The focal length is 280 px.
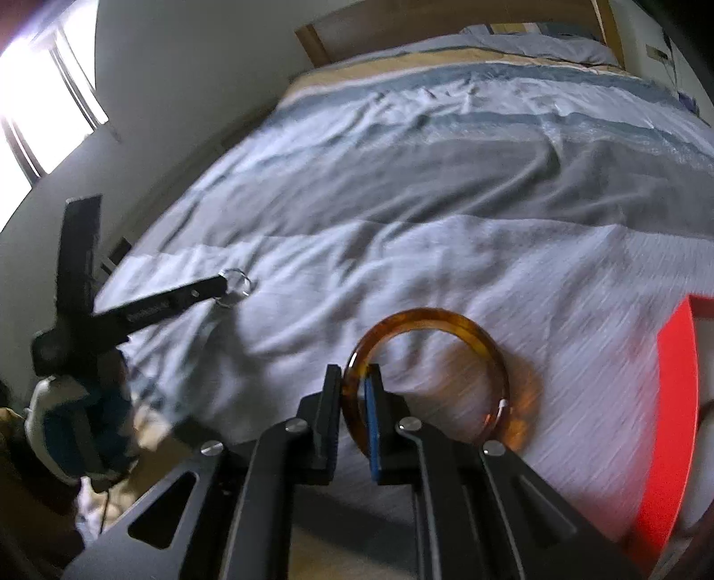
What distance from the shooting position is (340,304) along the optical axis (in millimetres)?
170

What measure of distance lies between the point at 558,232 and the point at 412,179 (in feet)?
0.46

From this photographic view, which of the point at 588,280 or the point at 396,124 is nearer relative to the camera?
the point at 588,280

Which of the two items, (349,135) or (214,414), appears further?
(349,135)

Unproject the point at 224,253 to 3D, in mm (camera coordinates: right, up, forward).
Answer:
(-150, 55, 291)

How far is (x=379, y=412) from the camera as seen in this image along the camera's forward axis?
0.266ft

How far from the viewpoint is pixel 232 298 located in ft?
0.73

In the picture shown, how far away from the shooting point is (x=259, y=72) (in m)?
1.35

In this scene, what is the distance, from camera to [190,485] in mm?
47

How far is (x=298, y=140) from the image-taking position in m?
0.50

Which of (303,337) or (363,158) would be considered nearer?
(303,337)

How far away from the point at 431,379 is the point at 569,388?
2.67 inches

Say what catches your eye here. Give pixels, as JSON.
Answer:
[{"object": "red jewelry box", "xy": [673, 379]}, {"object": "amber bangle", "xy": [445, 318]}, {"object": "silver bracelet", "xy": [239, 281]}]

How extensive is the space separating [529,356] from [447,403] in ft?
0.15

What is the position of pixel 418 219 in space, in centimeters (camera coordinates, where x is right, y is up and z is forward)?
(4.7, 5.9, 19.1)

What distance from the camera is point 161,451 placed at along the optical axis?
0.15 meters

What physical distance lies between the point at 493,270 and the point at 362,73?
119.6cm

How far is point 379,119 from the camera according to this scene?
0.39m
